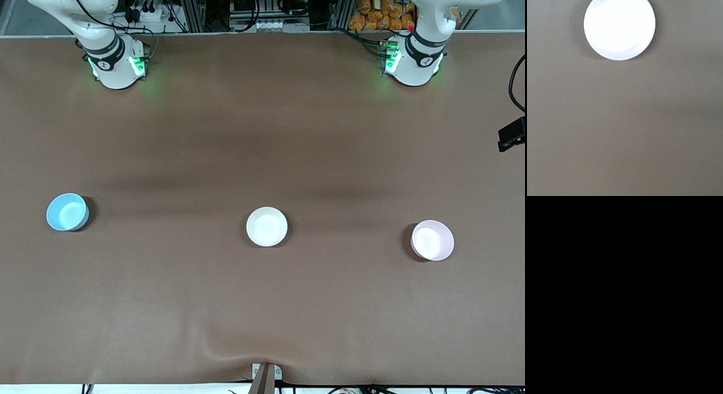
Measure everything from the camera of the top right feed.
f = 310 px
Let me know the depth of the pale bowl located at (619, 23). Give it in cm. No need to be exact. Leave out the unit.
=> 56
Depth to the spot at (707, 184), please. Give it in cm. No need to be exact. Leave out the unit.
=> 64
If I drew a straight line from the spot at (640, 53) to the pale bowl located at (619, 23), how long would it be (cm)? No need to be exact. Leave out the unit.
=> 7
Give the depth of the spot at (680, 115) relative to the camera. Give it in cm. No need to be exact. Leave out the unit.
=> 60
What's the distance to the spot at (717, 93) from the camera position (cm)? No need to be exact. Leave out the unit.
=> 59
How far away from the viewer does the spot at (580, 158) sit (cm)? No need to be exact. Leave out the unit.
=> 62
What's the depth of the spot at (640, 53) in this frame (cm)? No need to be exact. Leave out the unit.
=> 57
